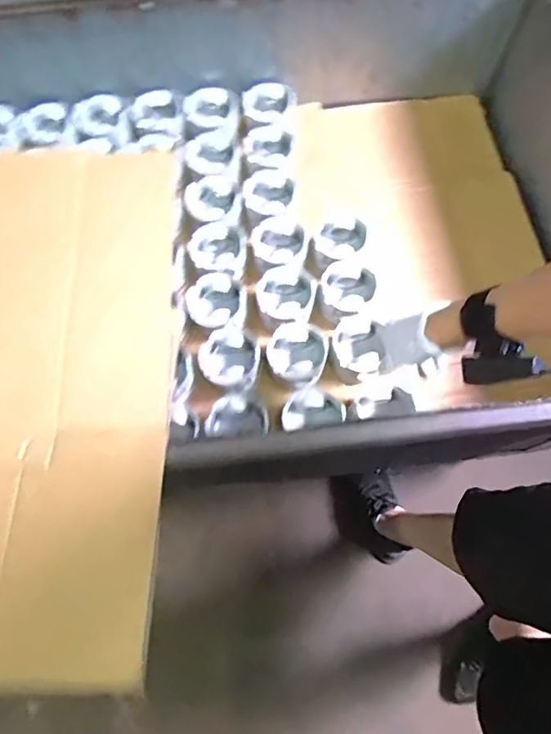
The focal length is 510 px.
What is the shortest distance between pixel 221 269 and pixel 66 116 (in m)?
0.449

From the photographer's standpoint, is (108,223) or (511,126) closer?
(108,223)

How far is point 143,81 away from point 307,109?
1.067 ft

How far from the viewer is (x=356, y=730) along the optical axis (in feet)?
3.398

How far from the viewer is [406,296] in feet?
2.746

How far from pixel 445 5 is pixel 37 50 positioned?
716 mm

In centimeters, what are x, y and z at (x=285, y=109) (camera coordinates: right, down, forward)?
(2.0, -50.2, 99.7)

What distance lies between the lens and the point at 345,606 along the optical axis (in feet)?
3.642

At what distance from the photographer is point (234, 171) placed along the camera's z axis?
36.68 inches

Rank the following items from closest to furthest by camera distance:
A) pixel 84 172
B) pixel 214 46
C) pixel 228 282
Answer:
pixel 84 172 → pixel 228 282 → pixel 214 46

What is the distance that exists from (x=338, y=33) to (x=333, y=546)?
1036 millimetres

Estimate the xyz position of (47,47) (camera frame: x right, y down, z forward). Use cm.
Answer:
(-40.1, -56.3, 90.1)

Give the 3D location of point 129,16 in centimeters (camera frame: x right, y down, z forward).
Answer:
(-24.9, -59.7, 87.1)

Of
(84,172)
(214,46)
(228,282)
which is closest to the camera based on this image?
(84,172)

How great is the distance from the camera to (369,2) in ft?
2.881

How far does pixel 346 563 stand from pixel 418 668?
0.813 ft

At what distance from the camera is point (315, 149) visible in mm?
934

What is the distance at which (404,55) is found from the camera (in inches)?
38.11

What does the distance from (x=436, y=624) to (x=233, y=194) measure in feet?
3.184

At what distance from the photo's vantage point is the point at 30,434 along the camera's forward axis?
0.568 m

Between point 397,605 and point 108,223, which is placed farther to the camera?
point 397,605

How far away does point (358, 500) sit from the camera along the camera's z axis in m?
1.167

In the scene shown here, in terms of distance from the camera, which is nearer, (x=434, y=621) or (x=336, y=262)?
(x=336, y=262)
